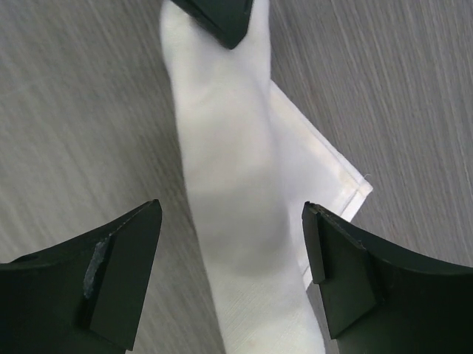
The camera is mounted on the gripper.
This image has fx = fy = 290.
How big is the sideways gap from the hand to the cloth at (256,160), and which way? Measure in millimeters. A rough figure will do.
13mm to the right
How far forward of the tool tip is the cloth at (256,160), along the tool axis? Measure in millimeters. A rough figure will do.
28mm
